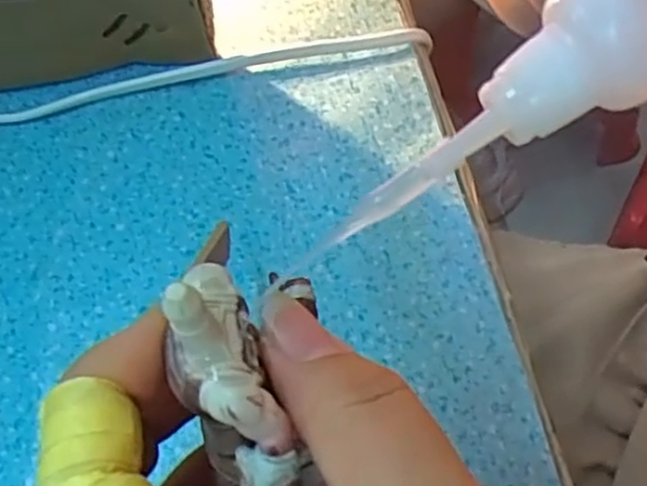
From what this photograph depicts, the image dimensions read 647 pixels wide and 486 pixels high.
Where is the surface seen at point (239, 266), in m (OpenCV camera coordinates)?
(-0.026, 0.007, 0.230)

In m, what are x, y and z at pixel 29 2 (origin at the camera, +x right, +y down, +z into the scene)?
(-0.095, -0.077, 0.236)

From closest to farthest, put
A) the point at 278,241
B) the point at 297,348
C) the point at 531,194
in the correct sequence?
the point at 297,348 < the point at 278,241 < the point at 531,194

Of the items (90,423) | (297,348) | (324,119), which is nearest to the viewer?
(90,423)

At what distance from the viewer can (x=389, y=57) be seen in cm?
27.2

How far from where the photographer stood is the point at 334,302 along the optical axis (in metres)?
0.222

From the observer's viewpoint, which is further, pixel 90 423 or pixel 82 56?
pixel 82 56

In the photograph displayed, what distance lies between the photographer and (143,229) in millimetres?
239

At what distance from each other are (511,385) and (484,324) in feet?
0.063

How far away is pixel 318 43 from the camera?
27.4 cm

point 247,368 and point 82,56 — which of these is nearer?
point 247,368

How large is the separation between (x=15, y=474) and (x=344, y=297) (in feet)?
0.342

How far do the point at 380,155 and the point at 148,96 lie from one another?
0.088m

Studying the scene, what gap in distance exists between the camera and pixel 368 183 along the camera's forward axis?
0.245m

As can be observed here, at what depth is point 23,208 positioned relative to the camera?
0.807 feet

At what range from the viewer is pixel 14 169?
0.838 feet

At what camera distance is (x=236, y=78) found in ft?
0.882

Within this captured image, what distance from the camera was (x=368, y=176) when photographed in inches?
9.66

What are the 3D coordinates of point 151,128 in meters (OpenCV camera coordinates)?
(-0.061, -0.041, 0.261)

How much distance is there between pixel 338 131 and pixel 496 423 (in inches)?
4.32

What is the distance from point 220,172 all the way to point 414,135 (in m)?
0.067

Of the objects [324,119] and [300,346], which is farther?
[324,119]

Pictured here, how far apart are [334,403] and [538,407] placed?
0.096 metres
